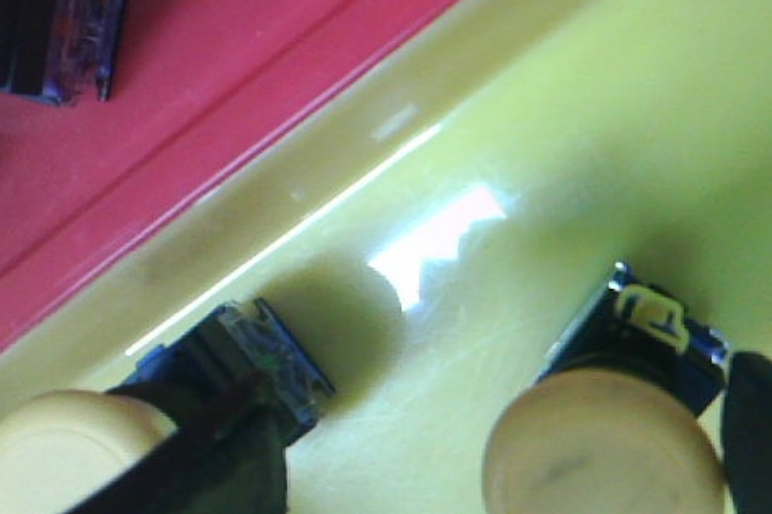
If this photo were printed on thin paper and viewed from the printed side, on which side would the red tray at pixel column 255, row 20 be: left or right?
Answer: Left
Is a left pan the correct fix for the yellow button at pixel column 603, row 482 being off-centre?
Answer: No
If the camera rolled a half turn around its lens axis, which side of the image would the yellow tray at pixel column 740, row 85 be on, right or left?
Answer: Left
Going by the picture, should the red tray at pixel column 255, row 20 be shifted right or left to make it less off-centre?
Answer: Right
